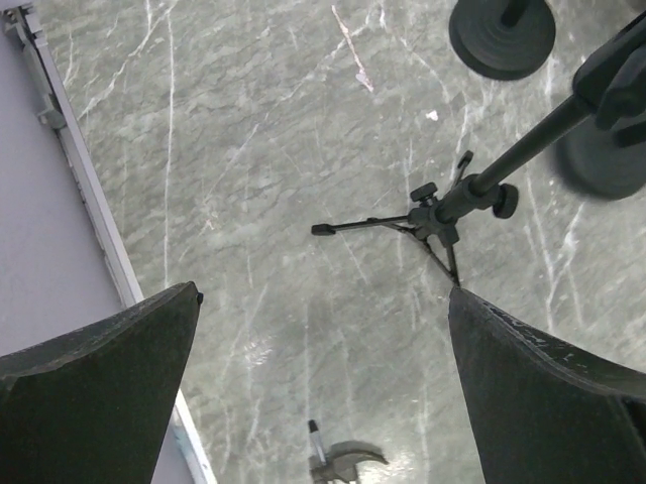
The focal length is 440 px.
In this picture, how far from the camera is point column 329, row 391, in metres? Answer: 0.389
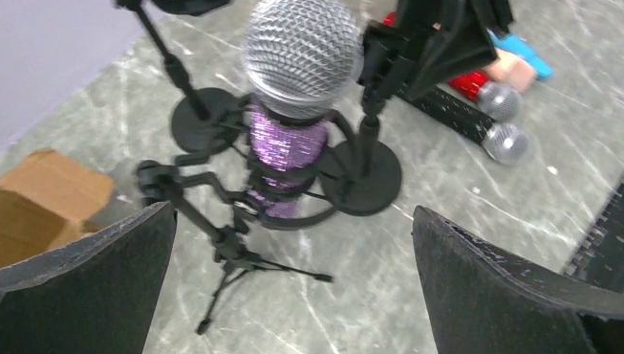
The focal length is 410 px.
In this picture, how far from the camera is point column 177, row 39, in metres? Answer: 0.673
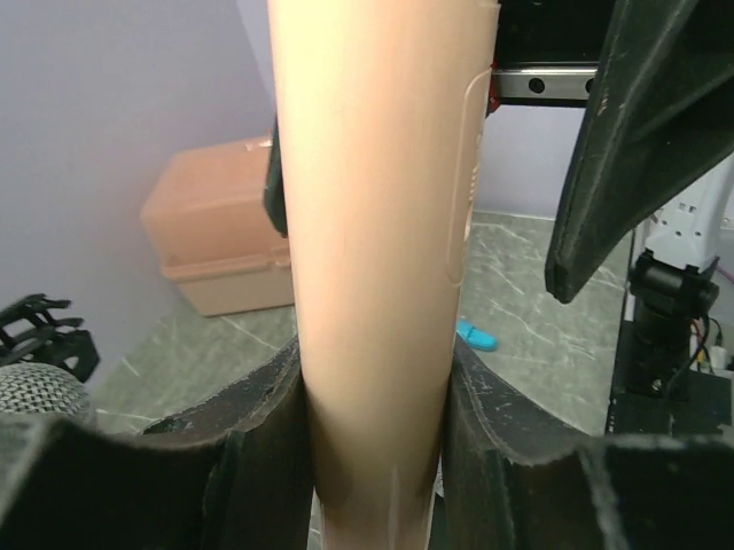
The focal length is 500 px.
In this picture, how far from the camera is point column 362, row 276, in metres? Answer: 0.083
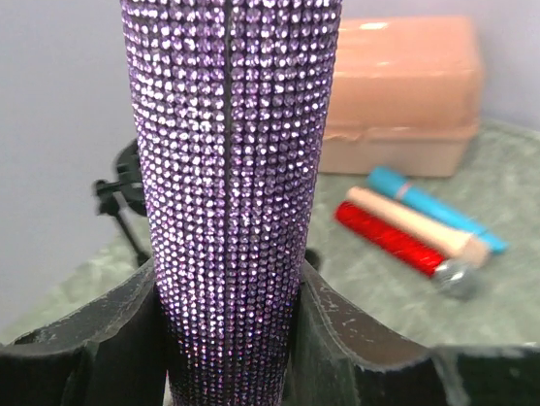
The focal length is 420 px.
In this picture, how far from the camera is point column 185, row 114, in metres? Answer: 0.073
